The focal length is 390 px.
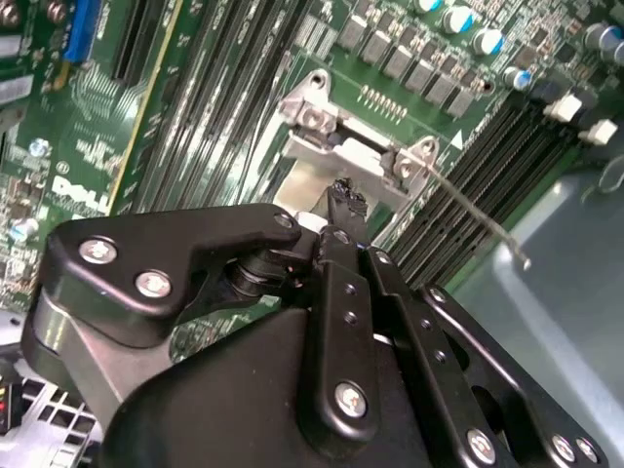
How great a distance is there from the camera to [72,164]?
172 millimetres

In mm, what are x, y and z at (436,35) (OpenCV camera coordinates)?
(48, -75, 147)

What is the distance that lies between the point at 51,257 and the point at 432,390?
74 mm

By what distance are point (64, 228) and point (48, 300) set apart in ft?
0.043

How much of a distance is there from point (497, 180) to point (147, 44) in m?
0.157

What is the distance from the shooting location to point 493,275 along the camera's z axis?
0.193 meters

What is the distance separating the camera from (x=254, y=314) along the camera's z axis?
21.8 centimetres

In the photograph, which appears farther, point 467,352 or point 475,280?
point 475,280

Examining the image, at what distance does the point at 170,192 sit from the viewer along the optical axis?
17.6 cm

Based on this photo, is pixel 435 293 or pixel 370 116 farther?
pixel 370 116

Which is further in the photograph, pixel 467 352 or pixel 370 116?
pixel 370 116

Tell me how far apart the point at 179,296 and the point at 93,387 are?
0.066ft

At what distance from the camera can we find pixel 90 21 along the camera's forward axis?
0.140 meters

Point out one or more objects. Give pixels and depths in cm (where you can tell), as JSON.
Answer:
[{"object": "thin wire locking lever", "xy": [463, 199]}, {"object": "silver cover plate", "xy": [312, 180], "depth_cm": 17.0}]

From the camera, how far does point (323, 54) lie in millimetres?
150

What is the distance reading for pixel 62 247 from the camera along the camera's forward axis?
6.6 cm

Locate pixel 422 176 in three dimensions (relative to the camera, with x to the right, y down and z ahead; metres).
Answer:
(0.050, -0.025, 0.173)

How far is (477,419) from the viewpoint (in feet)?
0.236
